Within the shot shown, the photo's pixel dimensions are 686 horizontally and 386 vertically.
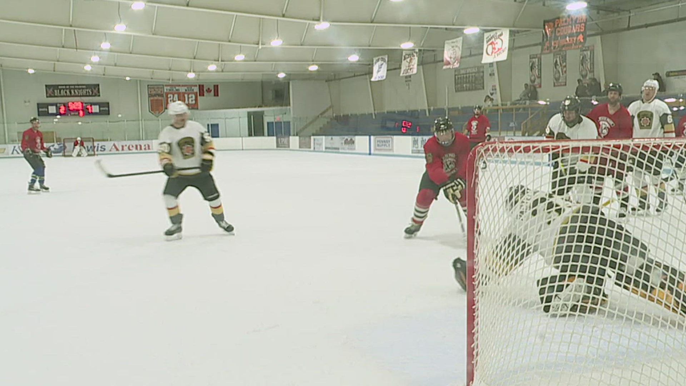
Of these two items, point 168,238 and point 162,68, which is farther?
point 162,68

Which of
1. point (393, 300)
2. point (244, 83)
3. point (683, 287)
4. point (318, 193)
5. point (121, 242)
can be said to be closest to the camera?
point (683, 287)

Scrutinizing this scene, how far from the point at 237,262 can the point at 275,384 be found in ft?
7.28

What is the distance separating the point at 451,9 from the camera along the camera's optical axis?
14508 millimetres

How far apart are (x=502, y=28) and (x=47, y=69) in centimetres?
1929

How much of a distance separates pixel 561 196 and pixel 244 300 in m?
1.88

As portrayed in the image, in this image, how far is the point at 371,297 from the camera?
3.51m

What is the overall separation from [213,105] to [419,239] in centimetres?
2859

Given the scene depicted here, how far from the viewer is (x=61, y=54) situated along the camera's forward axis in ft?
71.4

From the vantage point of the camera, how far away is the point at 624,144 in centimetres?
222

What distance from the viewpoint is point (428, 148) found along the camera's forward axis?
498 centimetres

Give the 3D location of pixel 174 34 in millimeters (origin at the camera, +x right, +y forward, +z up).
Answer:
(-4548, 16234, 4296)

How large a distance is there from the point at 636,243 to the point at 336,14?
40.0 feet

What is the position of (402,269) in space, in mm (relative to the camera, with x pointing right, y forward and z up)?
(412, 4180, -531)

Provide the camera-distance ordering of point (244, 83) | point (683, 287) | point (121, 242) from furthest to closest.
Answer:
point (244, 83) → point (121, 242) → point (683, 287)

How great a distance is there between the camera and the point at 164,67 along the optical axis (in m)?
23.8

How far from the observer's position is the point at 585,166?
2.47m

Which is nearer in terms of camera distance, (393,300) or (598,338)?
(598,338)

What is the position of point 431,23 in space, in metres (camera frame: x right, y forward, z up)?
(2.16, 14.75, 4.16)

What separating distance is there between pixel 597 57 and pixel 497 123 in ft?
11.1

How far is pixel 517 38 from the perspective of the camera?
19609 millimetres

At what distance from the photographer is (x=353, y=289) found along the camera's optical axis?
3.68m

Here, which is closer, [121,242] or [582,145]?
[582,145]
